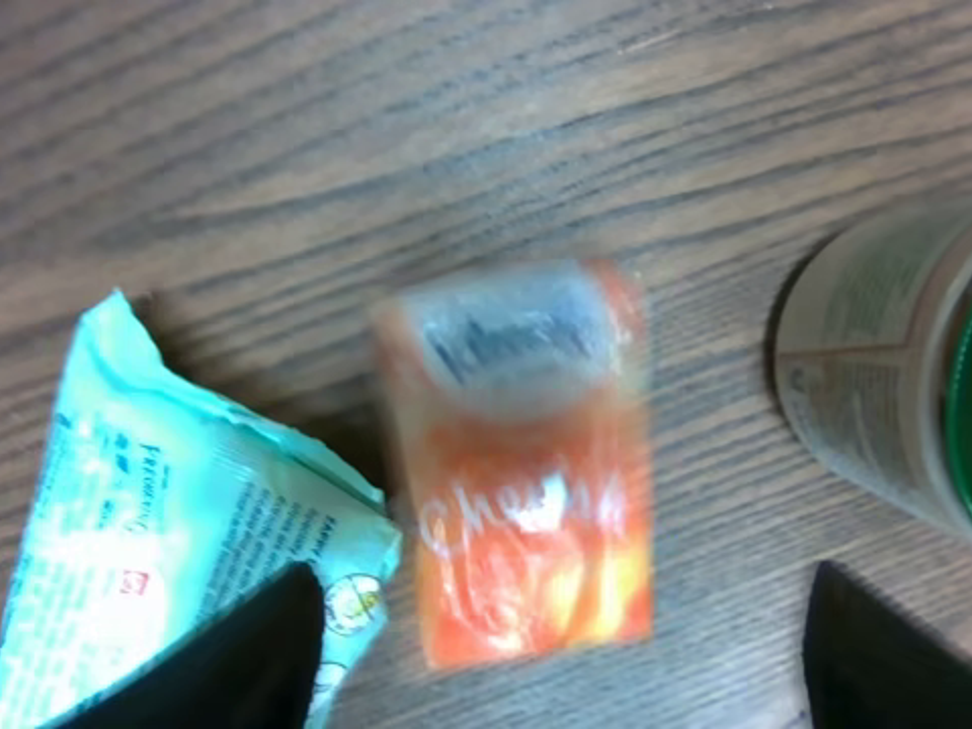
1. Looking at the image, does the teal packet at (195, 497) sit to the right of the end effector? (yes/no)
no
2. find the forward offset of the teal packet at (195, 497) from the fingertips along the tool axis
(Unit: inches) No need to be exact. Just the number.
1
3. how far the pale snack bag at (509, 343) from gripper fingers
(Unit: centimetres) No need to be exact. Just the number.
5
